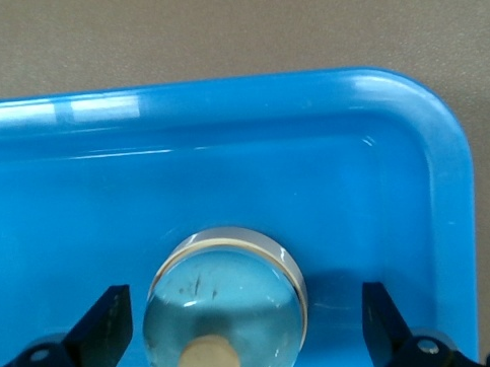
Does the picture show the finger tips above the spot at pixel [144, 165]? No.
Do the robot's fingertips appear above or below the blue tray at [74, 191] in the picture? The robot's fingertips appear below the blue tray at [74, 191] in the picture.
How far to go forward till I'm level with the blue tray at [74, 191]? Around 7 mm to go.
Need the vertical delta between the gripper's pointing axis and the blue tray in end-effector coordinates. 41 mm up in the wrist view.
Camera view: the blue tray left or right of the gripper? Left, I think.
